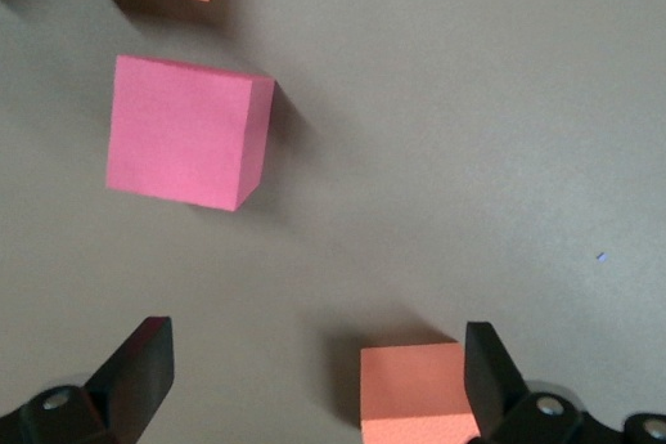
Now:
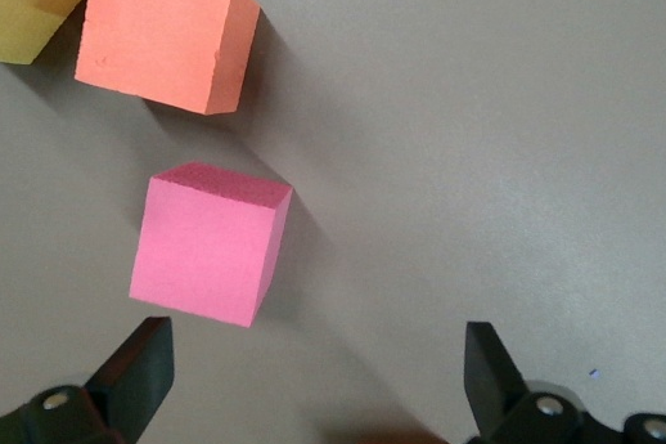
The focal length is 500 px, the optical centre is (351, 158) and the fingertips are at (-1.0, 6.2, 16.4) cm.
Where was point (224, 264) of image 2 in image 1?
[202, 143]
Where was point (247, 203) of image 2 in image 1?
[222, 76]
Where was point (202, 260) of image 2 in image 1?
[178, 142]
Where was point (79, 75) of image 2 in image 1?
out of view
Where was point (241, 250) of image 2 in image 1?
[218, 128]
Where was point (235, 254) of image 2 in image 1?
[213, 132]
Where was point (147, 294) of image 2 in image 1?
[123, 183]
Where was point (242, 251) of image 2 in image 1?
[220, 129]
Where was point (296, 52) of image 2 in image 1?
out of view
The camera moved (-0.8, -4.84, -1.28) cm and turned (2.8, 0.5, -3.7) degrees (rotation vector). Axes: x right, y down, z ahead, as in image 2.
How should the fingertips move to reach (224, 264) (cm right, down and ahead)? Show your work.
Match in image 1: (202, 143)
Lens distortion: small
Corrected for the turn = (202, 143) rotated by (-2.8, -0.5, 3.7) degrees = (198, 158)
Parallax in y = 158 - 264 = -106 px
Pixels from centre = 158 - 158 = 0 px
Depth = (focal length * move down - pixels from centre * move ahead) / parallax = (500 * (-4.84) - 0 * (-1.28)) / (-106) = (-2420 - 0) / (-106) = -2420 / (-106) = 22.8 cm
Right of the camera = (x - centre x) * depth / focal length = (224 - 351) * 22.8 / 500 = -5.8 cm
Down from the camera = (y - centre y) * depth / focal length = (264 - 158) * 22.8 / 500 = 4.8 cm
Offset = (right, down, depth) - fingertips = (-5.8, 4.8, 22.8) - (-1.0, 6.2, 16.4) = (-4.8, -1.4, 6.4) cm
Is that point where the fingertips would close? no
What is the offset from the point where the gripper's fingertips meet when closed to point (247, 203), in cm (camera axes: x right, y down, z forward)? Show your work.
Match in image 1: (222, 76)
Lens distortion: small
Corrected for the turn = (222, 76) rotated by (-2.8, -0.5, 3.7) degrees = (223, 93)
Parallax in y = 93 - 203 = -110 px
Pixels from centre = 93 - 158 = -65 px
Depth = (focal length * move down - pixels from centre * move ahead) / parallax = (500 * (-4.84) - (-65) * (-1.28)) / (-110) = (-2420 - 83.2) / (-110) = -2503.2 / (-110) = 22.8 cm
Right of the camera = (x - centre x) * depth / focal length = (247 - 351) * 22.8 / 500 = -4.7 cm
Down from the camera = (y - centre y) * depth / focal length = (203 - 158) * 22.8 / 500 = 2.1 cm
Offset = (right, down, depth) - fingertips = (-4.7, 2.1, 22.8) - (-1.0, 6.2, 16.4) = (-3.7, -4.1, 6.4) cm
Is that point where the fingertips would close? no
